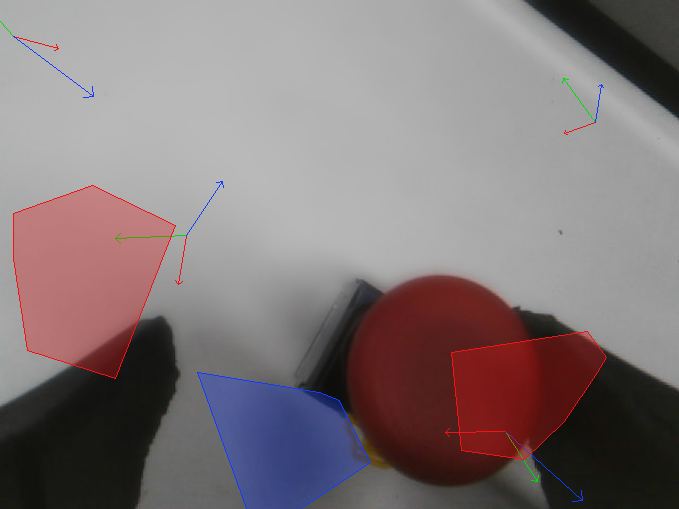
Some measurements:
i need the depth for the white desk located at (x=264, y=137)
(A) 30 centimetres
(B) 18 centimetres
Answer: B
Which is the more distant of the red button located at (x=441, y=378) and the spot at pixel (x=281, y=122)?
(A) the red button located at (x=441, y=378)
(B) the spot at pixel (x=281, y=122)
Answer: B
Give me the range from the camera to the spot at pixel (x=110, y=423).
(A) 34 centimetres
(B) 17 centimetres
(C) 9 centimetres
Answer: C
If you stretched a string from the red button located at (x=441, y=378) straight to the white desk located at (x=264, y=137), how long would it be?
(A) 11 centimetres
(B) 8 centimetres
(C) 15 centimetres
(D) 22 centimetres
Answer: A
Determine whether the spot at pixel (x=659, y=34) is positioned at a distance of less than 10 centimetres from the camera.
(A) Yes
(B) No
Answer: B
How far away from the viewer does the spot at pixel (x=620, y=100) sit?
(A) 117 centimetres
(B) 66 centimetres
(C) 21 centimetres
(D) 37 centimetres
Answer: C
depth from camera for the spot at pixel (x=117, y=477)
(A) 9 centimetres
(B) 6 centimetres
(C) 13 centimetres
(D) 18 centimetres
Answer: A
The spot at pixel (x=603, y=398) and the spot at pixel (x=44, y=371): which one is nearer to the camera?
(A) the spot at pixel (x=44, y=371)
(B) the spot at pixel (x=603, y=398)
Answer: B
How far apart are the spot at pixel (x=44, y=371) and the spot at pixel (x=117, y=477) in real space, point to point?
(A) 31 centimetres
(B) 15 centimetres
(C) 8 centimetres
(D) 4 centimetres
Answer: C
